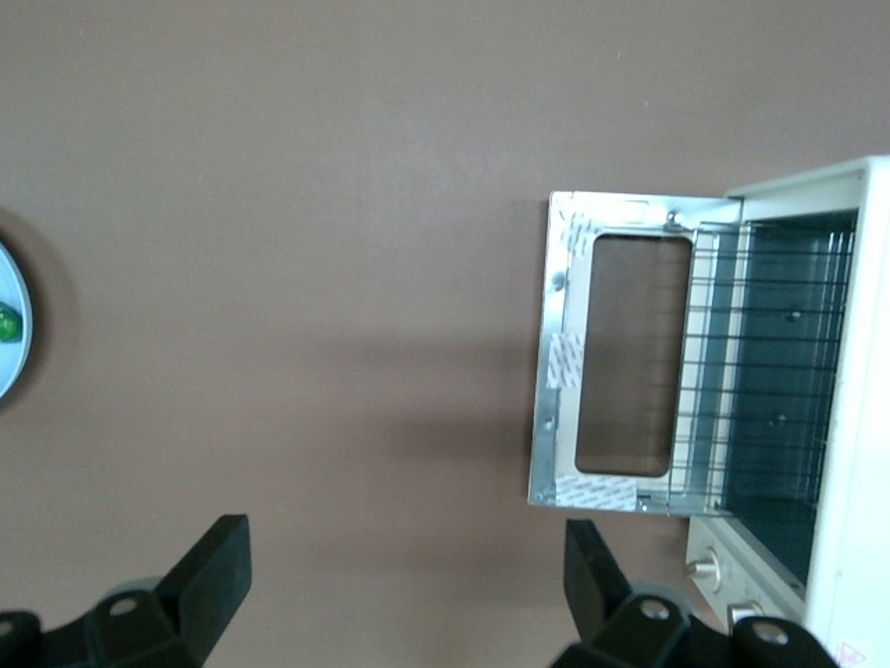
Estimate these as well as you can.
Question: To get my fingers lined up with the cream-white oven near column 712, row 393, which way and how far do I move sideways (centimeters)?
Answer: 24.5cm right

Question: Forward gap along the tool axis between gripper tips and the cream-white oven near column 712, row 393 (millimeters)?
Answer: 328mm

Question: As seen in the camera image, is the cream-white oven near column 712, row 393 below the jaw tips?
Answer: no

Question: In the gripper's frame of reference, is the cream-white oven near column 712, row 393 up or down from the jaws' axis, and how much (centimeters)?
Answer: 4.2cm down

